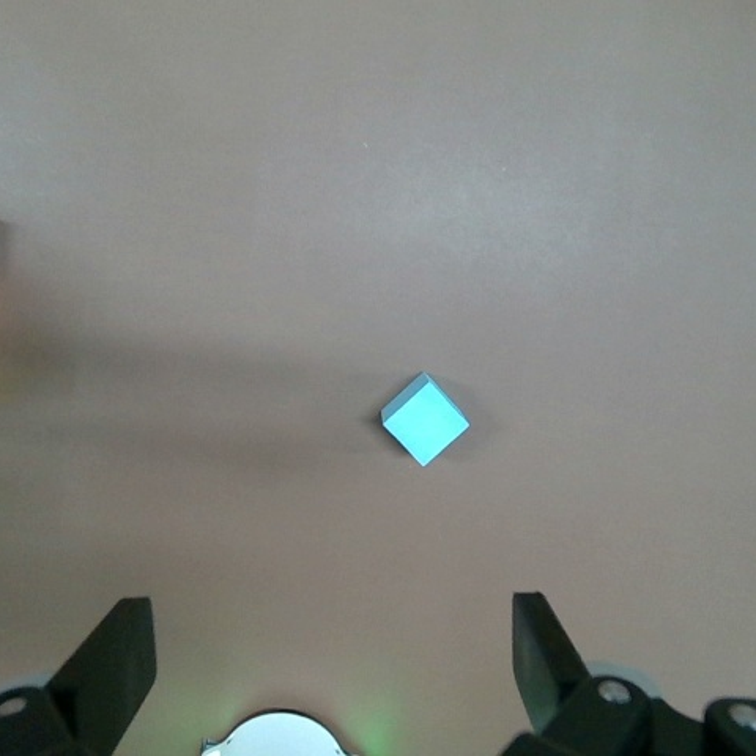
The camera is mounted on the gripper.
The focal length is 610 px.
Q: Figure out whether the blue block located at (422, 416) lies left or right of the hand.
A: right
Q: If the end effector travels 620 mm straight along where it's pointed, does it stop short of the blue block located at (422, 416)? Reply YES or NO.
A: NO.
